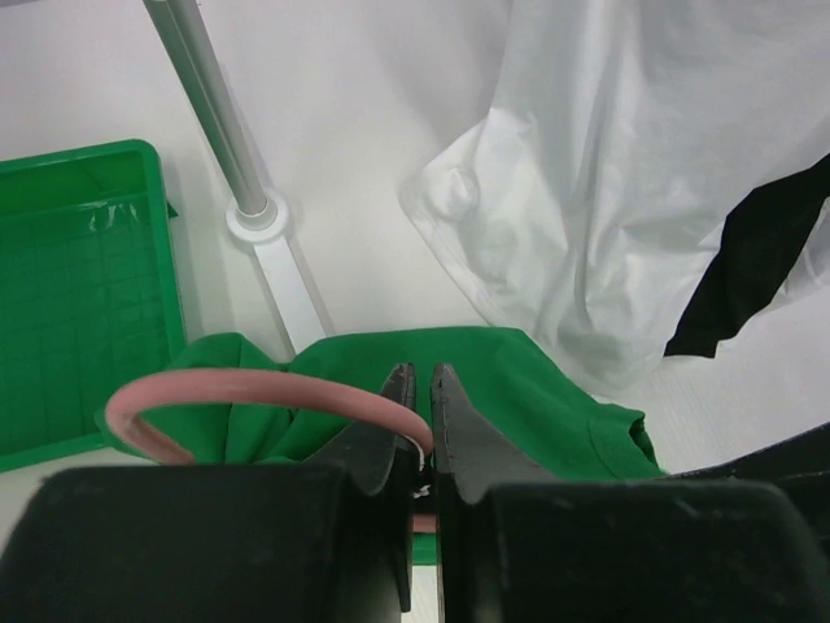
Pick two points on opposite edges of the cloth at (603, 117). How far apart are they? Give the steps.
Real size ≈ 21.0 cm
Opposite edges: (508, 41), (726, 215)
Size in pixels = √((726 - 508)² + (215 - 41)²) = 279 px
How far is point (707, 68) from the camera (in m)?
0.332
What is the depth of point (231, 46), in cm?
53.2
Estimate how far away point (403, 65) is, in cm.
54.4
